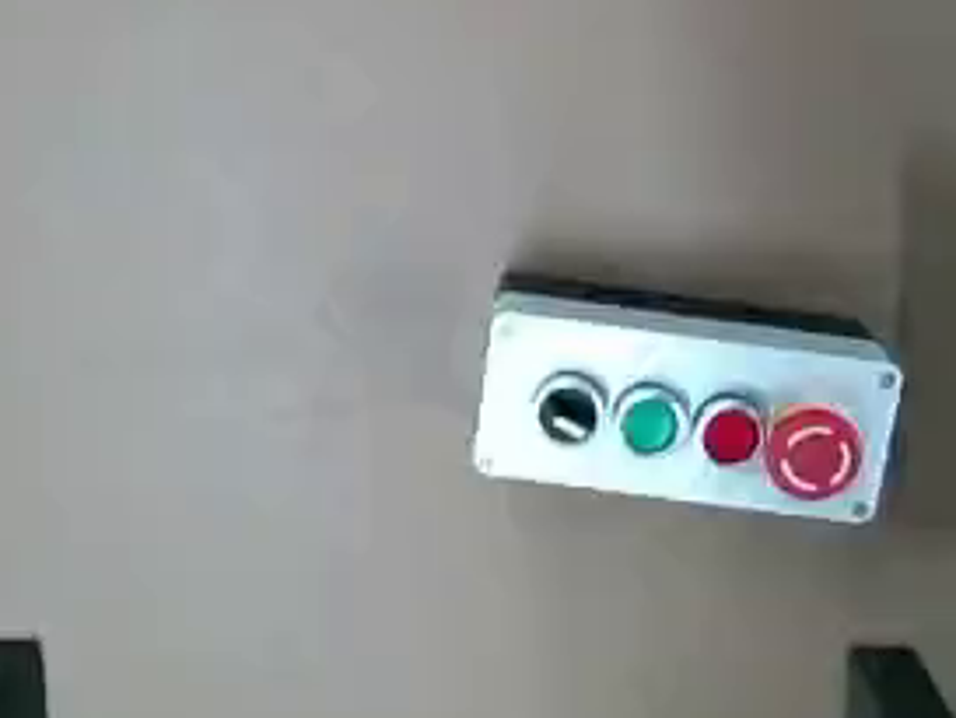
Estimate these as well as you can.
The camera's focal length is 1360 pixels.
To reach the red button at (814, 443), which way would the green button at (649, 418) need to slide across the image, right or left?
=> right
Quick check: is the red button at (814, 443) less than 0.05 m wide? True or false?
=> true
